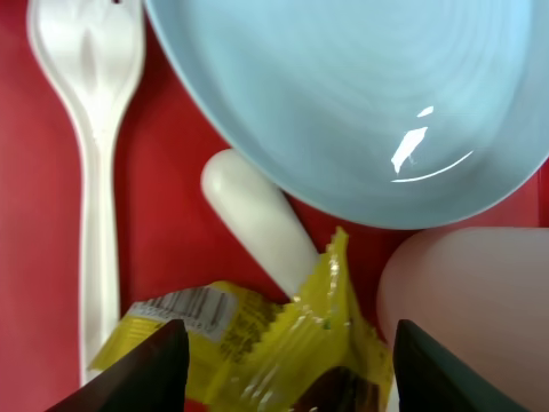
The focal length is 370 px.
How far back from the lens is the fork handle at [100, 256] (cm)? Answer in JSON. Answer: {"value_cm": 11.0}
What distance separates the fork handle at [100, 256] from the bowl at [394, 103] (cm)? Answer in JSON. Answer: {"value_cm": 11.8}
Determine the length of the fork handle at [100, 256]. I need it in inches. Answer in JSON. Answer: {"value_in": 2.4}
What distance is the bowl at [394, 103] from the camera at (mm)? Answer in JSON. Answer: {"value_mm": 146}
